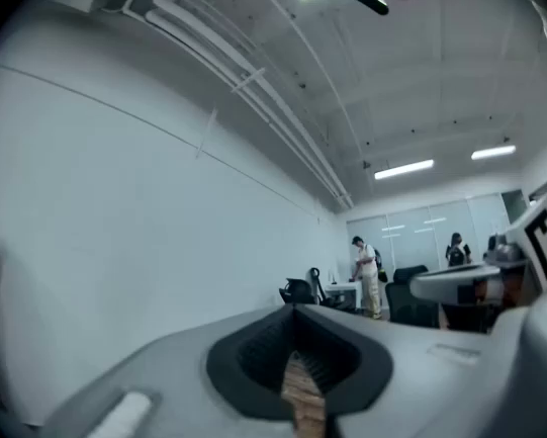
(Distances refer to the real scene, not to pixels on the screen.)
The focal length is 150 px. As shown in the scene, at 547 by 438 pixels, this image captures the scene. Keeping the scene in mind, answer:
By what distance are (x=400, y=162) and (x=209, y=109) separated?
4422 mm

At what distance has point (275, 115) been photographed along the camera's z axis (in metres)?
1.655

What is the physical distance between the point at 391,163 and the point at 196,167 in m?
4.450

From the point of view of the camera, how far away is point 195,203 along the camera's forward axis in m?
1.249

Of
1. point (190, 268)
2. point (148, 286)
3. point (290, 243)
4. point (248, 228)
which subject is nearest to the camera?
point (148, 286)

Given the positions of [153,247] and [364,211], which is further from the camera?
[364,211]

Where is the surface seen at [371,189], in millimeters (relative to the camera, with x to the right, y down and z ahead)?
(2849, -907, 3941)

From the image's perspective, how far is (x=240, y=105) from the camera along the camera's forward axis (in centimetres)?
201.6

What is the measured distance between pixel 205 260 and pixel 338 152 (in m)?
3.723

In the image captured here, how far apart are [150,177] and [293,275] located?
2.051 m

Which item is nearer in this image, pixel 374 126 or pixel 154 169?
pixel 154 169

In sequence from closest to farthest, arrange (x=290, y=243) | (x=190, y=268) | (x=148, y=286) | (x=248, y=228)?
(x=148, y=286), (x=190, y=268), (x=248, y=228), (x=290, y=243)

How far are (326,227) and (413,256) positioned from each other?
258.3 cm

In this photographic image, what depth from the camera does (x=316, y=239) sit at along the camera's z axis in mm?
3032

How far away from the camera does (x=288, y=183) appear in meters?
2.598

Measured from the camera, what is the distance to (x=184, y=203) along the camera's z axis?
45.94 inches

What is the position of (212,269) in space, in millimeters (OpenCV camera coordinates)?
(-525, 426, 1224)

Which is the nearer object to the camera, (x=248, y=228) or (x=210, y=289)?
(x=210, y=289)

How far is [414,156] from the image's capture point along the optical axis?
285.9 centimetres

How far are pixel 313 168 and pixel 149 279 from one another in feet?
9.421

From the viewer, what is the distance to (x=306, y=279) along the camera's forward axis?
2.413m

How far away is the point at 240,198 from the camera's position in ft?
5.506

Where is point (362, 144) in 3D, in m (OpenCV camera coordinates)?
(2.008, -1.769, 3.022)
